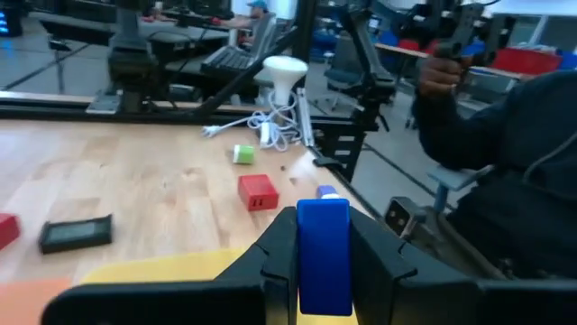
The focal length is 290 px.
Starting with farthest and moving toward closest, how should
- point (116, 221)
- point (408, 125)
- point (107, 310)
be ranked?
point (408, 125), point (116, 221), point (107, 310)

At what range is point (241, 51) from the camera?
119.1cm

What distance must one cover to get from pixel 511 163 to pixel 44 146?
2.912ft

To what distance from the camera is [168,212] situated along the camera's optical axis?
0.378m

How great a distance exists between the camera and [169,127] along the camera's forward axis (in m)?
0.627

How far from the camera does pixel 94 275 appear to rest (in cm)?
20.2

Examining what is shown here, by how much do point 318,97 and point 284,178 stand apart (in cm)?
340.1

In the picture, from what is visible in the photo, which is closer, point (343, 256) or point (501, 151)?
point (343, 256)

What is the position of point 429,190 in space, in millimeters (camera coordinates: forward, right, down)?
(2457, 1171, 212)

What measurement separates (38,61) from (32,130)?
4709 millimetres

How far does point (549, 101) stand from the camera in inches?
22.39

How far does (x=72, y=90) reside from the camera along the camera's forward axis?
292.0 centimetres

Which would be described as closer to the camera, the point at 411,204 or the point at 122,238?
the point at 122,238

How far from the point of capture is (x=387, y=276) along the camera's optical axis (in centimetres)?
6.5

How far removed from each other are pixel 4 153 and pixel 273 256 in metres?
0.564

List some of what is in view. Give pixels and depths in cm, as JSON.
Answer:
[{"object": "yellow tray", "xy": [162, 265], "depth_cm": 22.3}]

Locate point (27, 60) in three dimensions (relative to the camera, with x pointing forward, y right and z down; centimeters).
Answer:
(384.2, -349.9, -139.1)

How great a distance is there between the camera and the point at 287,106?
649 mm
